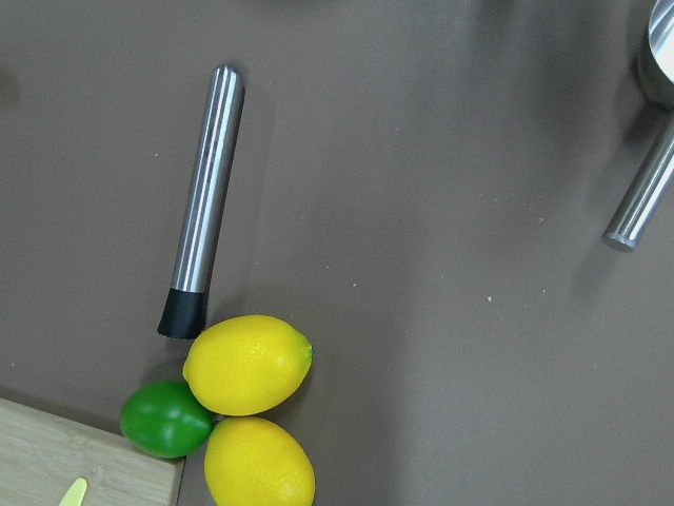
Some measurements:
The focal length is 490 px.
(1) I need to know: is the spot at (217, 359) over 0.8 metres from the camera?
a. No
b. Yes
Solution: a. No
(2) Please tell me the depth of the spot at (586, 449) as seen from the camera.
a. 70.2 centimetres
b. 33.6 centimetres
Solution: b. 33.6 centimetres
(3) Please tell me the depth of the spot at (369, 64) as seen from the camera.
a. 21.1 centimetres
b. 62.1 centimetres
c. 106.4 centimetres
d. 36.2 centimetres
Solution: d. 36.2 centimetres
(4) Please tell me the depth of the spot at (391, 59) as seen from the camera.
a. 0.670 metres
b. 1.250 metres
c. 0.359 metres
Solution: c. 0.359 metres
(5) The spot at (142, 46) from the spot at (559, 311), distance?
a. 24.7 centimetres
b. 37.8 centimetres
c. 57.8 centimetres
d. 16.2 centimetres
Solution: b. 37.8 centimetres
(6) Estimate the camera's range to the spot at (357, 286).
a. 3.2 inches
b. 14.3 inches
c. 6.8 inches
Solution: b. 14.3 inches
